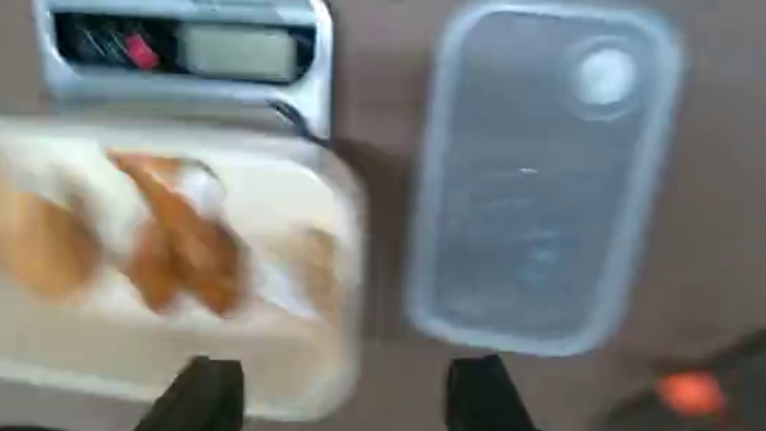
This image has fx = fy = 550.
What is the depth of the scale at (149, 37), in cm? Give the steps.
Real size: about 15.0 cm
Opposite edges: (37, 27), (331, 59)
Apparent size = sqrt((331 - 37)^2 + (59 - 27)^2) = 296 px
Distance from the camera = focal length * real size / apparent size = 550 * 15.0 / 296 = 27.9 cm
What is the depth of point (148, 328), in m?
0.282
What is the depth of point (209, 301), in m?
0.270
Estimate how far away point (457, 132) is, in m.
0.281
